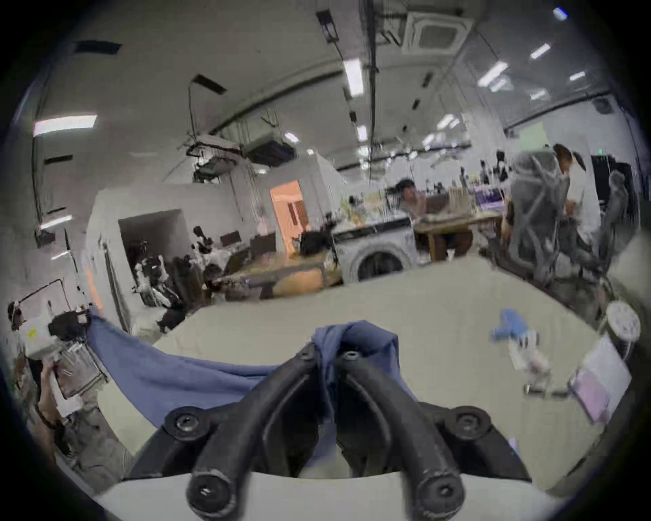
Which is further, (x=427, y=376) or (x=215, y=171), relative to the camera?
(x=215, y=171)

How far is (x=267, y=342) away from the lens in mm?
724

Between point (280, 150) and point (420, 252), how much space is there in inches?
210.17

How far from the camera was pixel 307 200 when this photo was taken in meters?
6.17

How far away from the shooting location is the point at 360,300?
88.6 cm

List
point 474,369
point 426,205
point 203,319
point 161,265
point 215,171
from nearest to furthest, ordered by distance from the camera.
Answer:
1. point 474,369
2. point 203,319
3. point 426,205
4. point 161,265
5. point 215,171

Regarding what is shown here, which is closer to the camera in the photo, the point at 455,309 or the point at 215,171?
the point at 455,309

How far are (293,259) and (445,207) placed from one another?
4.243ft

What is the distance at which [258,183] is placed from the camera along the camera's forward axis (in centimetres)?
610.5

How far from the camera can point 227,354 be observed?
0.67m

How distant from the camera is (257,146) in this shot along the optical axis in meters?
4.48

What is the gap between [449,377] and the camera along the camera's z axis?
0.34m

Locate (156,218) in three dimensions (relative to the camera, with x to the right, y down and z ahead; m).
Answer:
(-4.466, -1.113, 3.759)

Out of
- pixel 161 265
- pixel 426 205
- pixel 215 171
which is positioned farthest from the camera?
pixel 215 171

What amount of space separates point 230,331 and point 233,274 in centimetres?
61.4

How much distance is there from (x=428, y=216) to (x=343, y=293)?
0.98 m

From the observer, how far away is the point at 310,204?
6.20 meters

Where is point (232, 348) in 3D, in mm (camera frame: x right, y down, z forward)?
(-400, 380, 721)

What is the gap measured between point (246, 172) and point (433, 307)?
6551 millimetres

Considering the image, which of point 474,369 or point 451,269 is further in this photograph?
point 451,269

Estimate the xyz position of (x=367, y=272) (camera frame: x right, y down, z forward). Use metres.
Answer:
(0.315, 0.090, 1.426)

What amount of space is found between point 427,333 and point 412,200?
1766 millimetres

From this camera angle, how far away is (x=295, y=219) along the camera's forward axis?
251.49 inches
